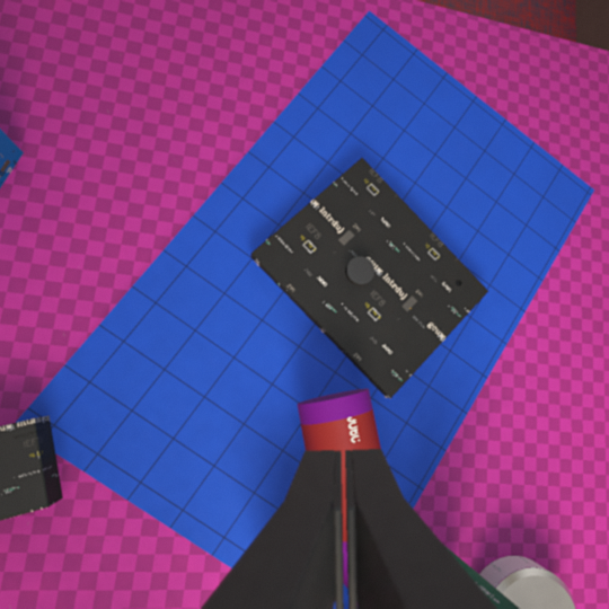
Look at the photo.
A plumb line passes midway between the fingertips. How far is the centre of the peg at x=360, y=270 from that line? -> Around 134 mm.
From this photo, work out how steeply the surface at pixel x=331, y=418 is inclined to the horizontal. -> Around 19°.
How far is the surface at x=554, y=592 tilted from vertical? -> Around 90°.
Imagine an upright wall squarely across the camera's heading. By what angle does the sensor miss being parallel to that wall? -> Around 79°.
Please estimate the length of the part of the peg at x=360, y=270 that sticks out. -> Around 7 mm.
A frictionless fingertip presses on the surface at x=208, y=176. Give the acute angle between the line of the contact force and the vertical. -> Around 0°.
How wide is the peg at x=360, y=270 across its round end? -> Around 24 mm.
